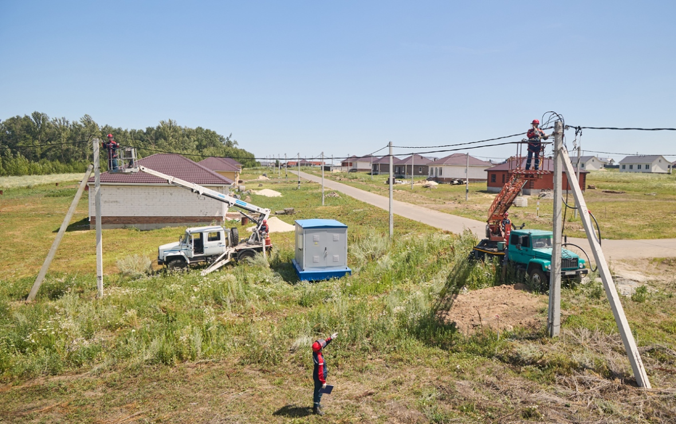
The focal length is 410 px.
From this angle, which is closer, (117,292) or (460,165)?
(117,292)

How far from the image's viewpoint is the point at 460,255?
57.7ft

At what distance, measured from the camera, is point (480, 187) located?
58.8m

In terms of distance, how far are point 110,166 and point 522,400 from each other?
1570 centimetres

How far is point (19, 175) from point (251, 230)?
77.2 m

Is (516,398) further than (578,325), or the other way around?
(578,325)

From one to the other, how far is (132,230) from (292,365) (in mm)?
23457

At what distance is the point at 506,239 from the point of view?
16906 millimetres

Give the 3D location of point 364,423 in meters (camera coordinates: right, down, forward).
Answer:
(0.45, 3.57, 6.97)

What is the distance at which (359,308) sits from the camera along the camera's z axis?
39.2 feet

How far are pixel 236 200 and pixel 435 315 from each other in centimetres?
1178

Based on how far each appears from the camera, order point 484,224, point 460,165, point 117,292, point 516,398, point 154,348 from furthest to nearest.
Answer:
point 460,165 → point 484,224 → point 117,292 → point 154,348 → point 516,398

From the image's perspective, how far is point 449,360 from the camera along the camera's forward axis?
9180mm

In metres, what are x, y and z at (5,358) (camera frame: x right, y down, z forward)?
(-7.56, 3.34, 9.36)

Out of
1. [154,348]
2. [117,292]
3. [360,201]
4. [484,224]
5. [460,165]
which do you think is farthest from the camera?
[460,165]

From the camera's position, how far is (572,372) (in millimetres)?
8266

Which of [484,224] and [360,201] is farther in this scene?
[360,201]

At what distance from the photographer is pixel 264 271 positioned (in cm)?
1695

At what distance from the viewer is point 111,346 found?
33.5 ft

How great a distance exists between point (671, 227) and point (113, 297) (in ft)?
97.2

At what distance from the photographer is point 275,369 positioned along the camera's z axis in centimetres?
909

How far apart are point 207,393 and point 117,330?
4.74 meters

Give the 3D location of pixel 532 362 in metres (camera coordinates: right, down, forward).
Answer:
(4.17, 3.23, 8.84)
